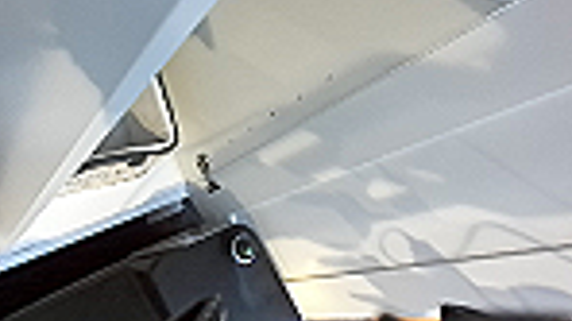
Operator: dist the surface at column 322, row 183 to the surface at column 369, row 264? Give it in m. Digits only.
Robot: 0.17
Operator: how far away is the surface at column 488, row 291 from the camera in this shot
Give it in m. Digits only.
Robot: 0.52
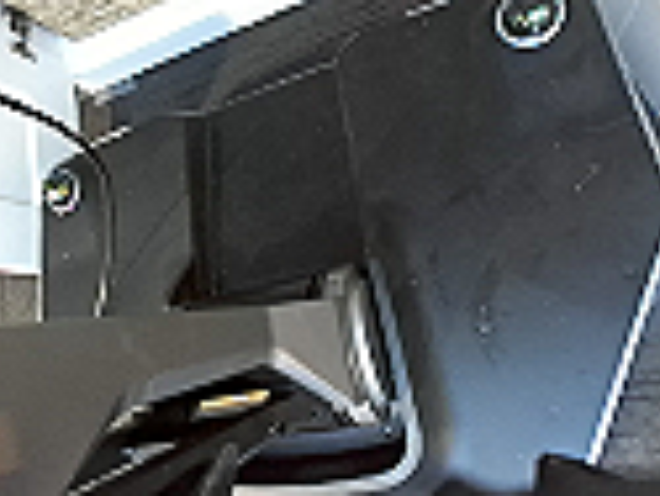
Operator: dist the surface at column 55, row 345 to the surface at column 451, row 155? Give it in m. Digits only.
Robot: 0.36
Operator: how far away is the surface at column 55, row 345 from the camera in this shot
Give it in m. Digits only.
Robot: 0.12
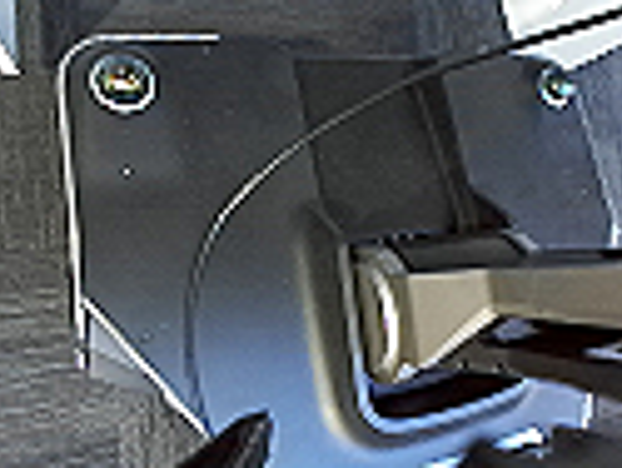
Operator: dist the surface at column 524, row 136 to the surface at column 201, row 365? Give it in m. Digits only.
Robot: 0.48
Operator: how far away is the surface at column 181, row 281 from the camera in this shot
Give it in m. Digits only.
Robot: 0.40
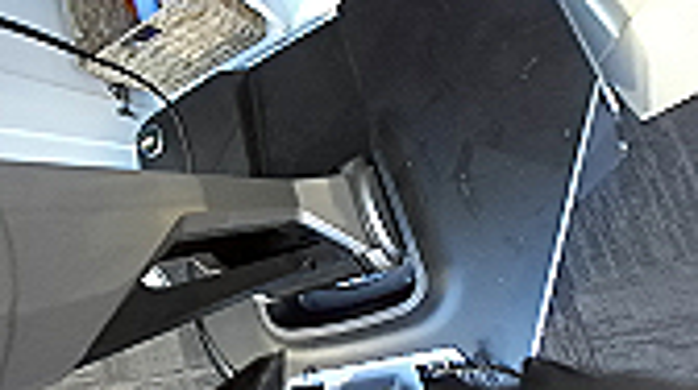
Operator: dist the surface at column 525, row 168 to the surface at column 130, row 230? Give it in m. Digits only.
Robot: 0.36
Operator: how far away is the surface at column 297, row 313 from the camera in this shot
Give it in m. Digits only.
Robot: 0.48
